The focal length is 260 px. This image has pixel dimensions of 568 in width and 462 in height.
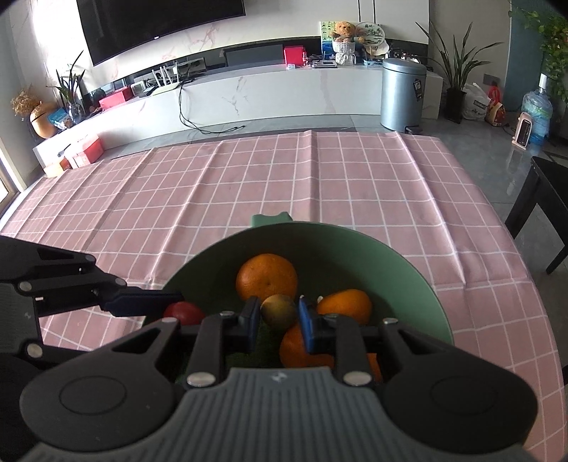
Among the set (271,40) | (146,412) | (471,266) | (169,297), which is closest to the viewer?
(146,412)

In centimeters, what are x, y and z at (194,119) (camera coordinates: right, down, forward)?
(-56.8, -79.5, 159.0)

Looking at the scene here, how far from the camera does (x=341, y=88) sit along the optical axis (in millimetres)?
1397

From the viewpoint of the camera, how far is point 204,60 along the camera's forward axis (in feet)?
4.950

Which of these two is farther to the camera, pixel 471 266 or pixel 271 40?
pixel 271 40

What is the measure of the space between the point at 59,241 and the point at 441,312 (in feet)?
1.823

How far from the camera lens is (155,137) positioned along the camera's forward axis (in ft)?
5.440

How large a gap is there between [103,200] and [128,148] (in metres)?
1.548

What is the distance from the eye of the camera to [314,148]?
43.7 cm

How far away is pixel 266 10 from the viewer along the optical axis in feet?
4.026

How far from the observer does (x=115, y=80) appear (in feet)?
5.078

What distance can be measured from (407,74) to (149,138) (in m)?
1.711

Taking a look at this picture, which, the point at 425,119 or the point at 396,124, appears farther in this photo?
the point at 425,119

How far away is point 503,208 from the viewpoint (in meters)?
0.871

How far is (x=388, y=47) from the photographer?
1.264 metres

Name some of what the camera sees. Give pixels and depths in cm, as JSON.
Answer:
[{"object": "red fruit", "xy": [185, 313], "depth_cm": 15.0}, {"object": "pink tablecloth", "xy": [284, 185], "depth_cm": 37.9}, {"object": "bowl", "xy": [355, 235], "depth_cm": 19.2}, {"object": "small brownish-yellow fruit", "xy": [279, 312], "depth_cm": 13.0}, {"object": "metal bin", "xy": [403, 94], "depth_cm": 114.6}]

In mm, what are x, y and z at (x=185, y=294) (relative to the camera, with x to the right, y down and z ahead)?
(-71, 42, 191)

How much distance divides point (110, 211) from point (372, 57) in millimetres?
1698
